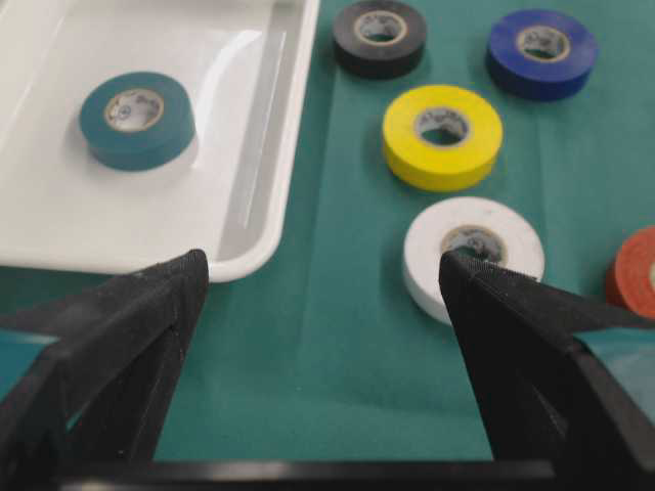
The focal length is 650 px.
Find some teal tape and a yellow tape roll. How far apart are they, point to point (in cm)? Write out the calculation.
Teal tape: at (137, 125), depth: about 42.7 cm
Yellow tape roll: at (455, 164), depth: about 39.9 cm
Offset in the image plane: about 20.5 cm
Depth offset = 42.7 - 39.9 = 2.8 cm
Total distance = sqrt(offset in the image plane^2 + depth offset^2) = sqrt(20.5^2 + 2.8^2) = 20.7 cm
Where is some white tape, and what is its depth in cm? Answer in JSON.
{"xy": [478, 225], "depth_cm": 37.3}
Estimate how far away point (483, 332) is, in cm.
13.5
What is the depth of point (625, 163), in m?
0.419
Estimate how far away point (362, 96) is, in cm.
45.7
